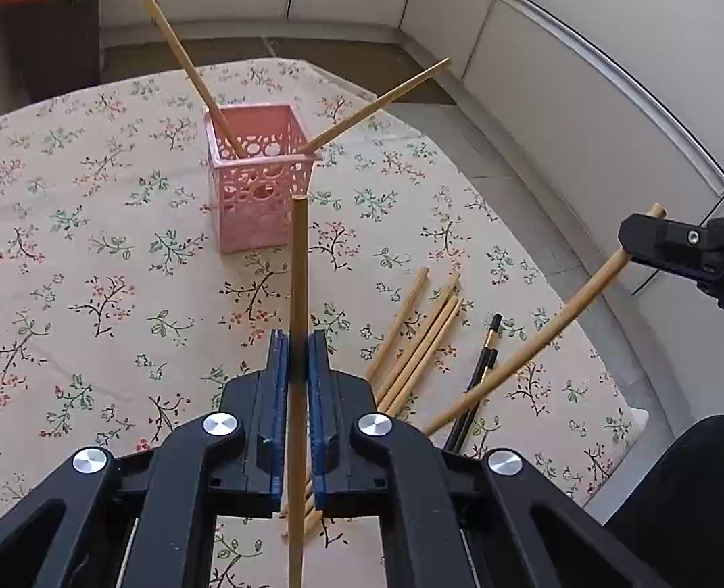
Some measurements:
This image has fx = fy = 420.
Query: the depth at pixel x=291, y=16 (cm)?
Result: 106.2cm
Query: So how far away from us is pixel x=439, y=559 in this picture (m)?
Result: 0.051m
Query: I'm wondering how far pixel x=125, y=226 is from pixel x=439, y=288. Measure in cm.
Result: 28.9cm
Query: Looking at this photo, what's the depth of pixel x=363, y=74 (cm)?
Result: 111.5cm
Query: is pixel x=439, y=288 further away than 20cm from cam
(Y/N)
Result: Y
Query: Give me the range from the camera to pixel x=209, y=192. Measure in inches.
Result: 13.8in
